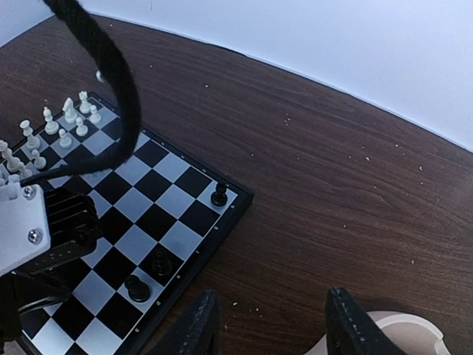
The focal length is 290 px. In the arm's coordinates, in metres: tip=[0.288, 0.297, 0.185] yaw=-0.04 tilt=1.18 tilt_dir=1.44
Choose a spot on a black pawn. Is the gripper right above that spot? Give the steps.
Black pawn: at (139, 289)
Spot straight below the gripper: (231, 343)
Gap right in the image ~ -0.082 m
Gap up in the image ~ 0.033 m
Image right, in the arm's axes = (cos(yaw), sin(yaw)) = (cos(-0.04), sin(-0.04)) = (0.999, -0.040)
Image up, in the arm's axes = (-sin(yaw), cos(yaw)) = (0.040, 0.999)
Move = gap right * image right + gap up * image up = -0.082 * (0.999, -0.040) + 0.033 * (0.040, 0.999) = (-0.081, 0.036) m
New position = tip + move = (0.288, 0.297) + (-0.081, 0.036) = (0.207, 0.333) m
Distance to move = sqrt((-0.081)**2 + 0.036**2) = 0.089 m
Lined up (within 0.02 m)? 0.089 >= 0.02, so no
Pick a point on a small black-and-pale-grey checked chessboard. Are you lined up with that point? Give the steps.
Small black-and-pale-grey checked chessboard: at (153, 203)
Spot straight below the gripper: (231, 343)
Gap right in the image ~ -0.091 m
Gap up in the image ~ 0.126 m
Image right, in the arm's axes = (cos(yaw), sin(yaw)) = (cos(-0.04), sin(-0.04)) = (0.999, -0.040)
Image up, in the arm's axes = (-sin(yaw), cos(yaw)) = (0.040, 0.999)
Move = gap right * image right + gap up * image up = -0.091 * (0.999, -0.040) + 0.126 * (0.040, 0.999) = (-0.086, 0.130) m
New position = tip + move = (0.288, 0.297) + (-0.086, 0.130) = (0.202, 0.427) m
Distance to move = sqrt((-0.086)**2 + 0.130**2) = 0.156 m
Lined up (within 0.02 m)? 0.156 >= 0.02, so no
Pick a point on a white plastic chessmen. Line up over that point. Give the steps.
White plastic chessmen: at (50, 128)
Spot straight below the gripper: (231, 343)
Gap right in the image ~ -0.253 m
Gap up in the image ~ 0.196 m
Image right, in the arm's axes = (cos(yaw), sin(yaw)) = (cos(-0.04), sin(-0.04)) = (0.999, -0.040)
Image up, in the arm's axes = (-sin(yaw), cos(yaw)) = (0.040, 0.999)
Move = gap right * image right + gap up * image up = -0.253 * (0.999, -0.040) + 0.196 * (0.040, 0.999) = (-0.245, 0.206) m
New position = tip + move = (0.288, 0.297) + (-0.245, 0.206) = (0.043, 0.503) m
Distance to move = sqrt((-0.245)**2 + 0.206**2) = 0.320 m
Lined up to begin with (within 0.02 m)? 0.320 >= 0.02, so no
